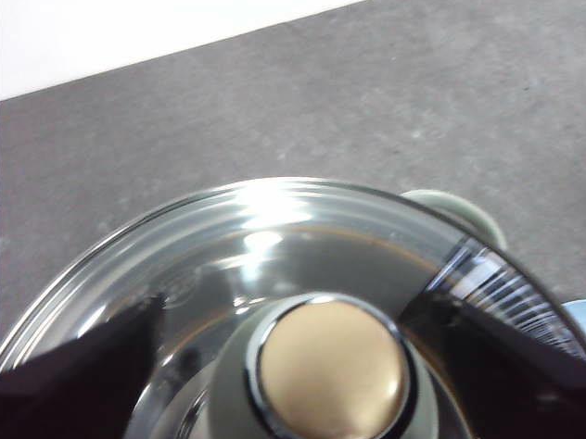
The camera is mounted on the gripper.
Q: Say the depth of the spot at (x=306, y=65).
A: 54.1 cm.
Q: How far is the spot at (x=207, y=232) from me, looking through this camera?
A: 20.6 cm.
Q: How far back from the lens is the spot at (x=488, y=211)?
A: 39.9 cm.
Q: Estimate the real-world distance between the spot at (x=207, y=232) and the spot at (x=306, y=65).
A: 39.7 cm.
